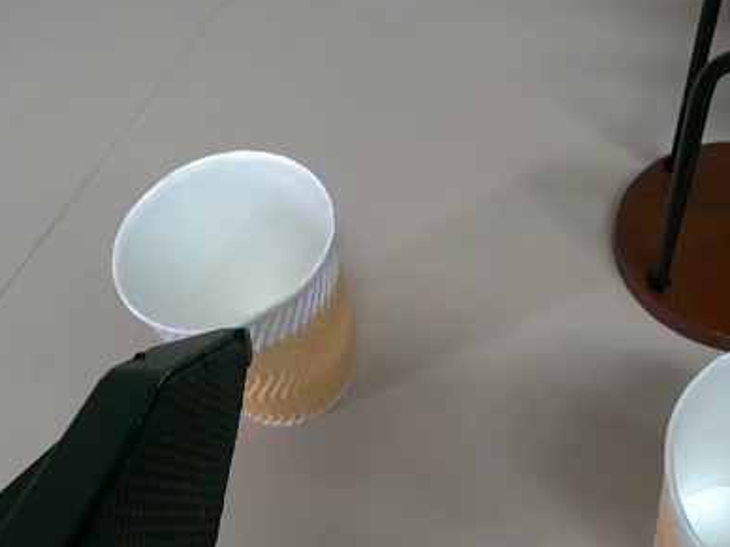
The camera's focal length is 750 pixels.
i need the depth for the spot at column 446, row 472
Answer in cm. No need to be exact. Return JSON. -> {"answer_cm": 27}
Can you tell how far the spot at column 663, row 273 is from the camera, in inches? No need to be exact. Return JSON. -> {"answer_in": 11}
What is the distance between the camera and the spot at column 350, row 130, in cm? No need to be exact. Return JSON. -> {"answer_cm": 39}
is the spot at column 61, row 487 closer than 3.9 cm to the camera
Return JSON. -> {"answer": false}
